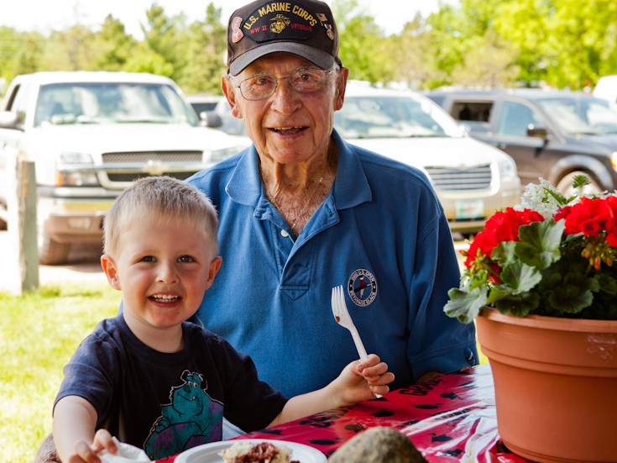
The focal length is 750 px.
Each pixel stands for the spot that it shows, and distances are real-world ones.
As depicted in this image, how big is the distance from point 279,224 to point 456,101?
405 inches

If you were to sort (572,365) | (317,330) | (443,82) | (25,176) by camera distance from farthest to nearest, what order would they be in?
(443,82), (25,176), (317,330), (572,365)

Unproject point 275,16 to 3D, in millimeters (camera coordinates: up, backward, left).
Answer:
(696, -2431, 106)

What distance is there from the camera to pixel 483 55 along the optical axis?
32567mm

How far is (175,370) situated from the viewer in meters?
1.94

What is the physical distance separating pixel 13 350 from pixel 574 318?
4.93 m

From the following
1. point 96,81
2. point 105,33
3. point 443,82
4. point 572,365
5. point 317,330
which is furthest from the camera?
point 105,33

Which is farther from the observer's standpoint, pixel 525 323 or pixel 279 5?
pixel 279 5

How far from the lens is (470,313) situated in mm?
1408

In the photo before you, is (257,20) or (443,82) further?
(443,82)

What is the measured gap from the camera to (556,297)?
1353mm

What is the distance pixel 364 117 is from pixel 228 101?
6.95 meters

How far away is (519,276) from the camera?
1.38 meters

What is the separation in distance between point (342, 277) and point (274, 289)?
221mm

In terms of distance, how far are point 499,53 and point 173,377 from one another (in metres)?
32.5

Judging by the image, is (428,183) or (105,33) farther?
(105,33)

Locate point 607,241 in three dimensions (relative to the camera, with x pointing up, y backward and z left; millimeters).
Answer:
(-18, -1350, -541)

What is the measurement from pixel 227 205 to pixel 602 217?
4.65ft

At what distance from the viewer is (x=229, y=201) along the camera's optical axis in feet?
8.28

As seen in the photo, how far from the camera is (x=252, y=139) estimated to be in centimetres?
263

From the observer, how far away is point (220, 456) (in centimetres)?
143

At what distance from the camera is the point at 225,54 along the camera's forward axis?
271cm

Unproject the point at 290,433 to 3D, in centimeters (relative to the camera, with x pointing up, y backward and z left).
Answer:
(-43, -160, 4)
